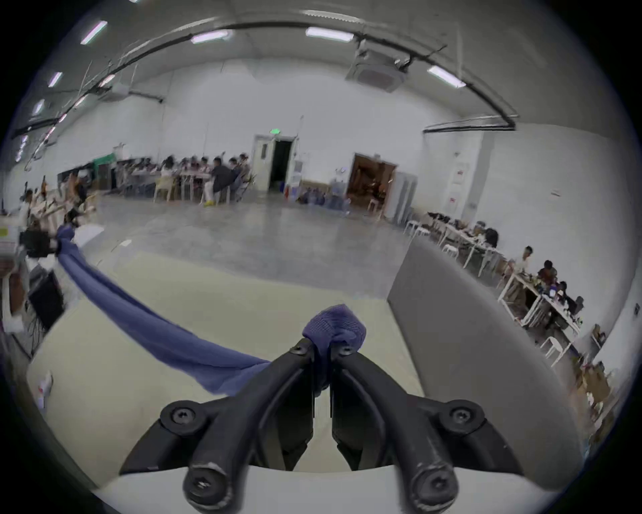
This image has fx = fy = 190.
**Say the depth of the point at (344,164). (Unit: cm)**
About 597.9 cm.

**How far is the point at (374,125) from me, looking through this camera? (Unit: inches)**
Its depth is about 211.9 in.

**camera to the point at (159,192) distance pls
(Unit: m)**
Its depth is about 4.054 m.

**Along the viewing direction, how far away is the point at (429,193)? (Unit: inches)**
Its depth is about 250.7 in.

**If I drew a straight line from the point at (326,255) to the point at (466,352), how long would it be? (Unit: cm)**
It comes to 248.4 cm.

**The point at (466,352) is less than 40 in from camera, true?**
yes

